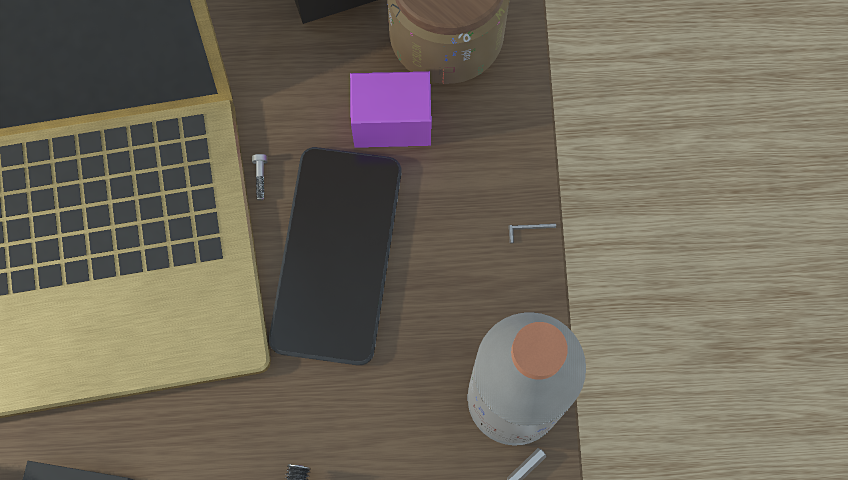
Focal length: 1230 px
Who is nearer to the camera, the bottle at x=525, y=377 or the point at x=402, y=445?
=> bottle at x=525, y=377
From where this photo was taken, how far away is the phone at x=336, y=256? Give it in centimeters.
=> 87.5
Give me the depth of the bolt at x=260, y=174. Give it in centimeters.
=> 89.1
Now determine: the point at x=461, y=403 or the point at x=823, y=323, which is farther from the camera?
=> point at x=823, y=323
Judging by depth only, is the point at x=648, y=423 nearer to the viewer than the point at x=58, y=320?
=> no
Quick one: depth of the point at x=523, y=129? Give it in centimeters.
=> 91.0
